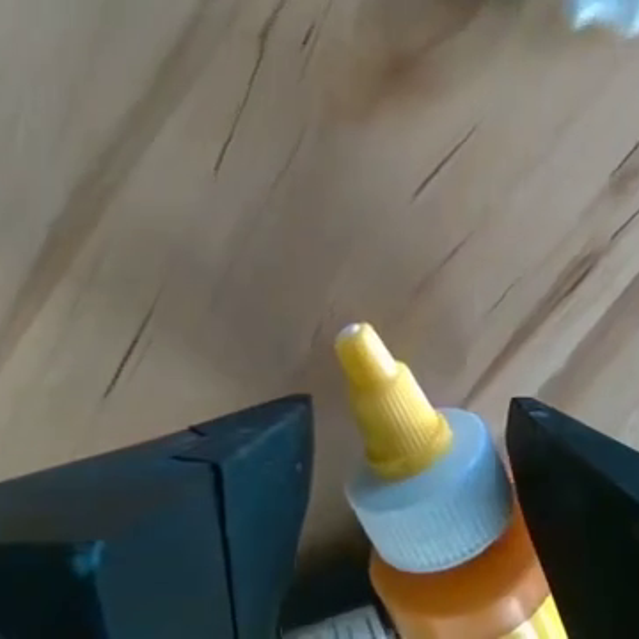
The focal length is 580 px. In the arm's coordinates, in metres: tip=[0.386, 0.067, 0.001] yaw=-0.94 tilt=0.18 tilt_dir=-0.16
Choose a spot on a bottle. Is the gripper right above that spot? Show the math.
Bottle: pixel (457, 579)
Where the gripper would land: (419, 418)
Gap right in the image ≈ 0.003 m
Gap up in the image ≈ -0.022 m
Image right, in the arm's axes = (cos(yaw), sin(yaw)) = (cos(-0.94), sin(-0.94)) = (0.590, -0.808)
Image up, in the arm's axes = (-sin(yaw), cos(yaw)) = (0.808, 0.590)
Move = gap right × image right + gap up × image up = 0.003 × (0.590, -0.808) + (-0.022) × (0.808, 0.590) = (-0.016, -0.015) m
New position = tip + move = (0.386, 0.067) + (-0.016, -0.015) = (0.370, 0.052) m
Length of the move = √((-0.016)² + (-0.015)²) = 0.022 m
Lined up (within 0.02 m)? 0.022 ≥ 0.02, so no
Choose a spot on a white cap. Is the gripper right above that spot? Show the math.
White cap: pixel (433, 515)
Where the gripper would land: (419, 418)
Gap right in the image ≈ -0.002 m
Gap up in the image ≈ -0.010 m
Image right, in the arm's axes = (cos(yaw), sin(yaw)) = (cos(-0.94), sin(-0.94)) = (0.590, -0.808)
Image up, in the arm's axes = (-sin(yaw), cos(yaw)) = (0.808, 0.590)
Move = gap right × image right + gap up × image up = -0.002 × (0.590, -0.808) + (-0.010) × (0.808, 0.590) = (-0.009, -0.004) m
New position = tip + move = (0.386, 0.067) + (-0.009, -0.004) = (0.377, 0.063) m
Length of the move = √((-0.009)² + (-0.004)²) = 0.010 m
Lined up (within 0.02 m)? 0.010 < 0.02, so yes
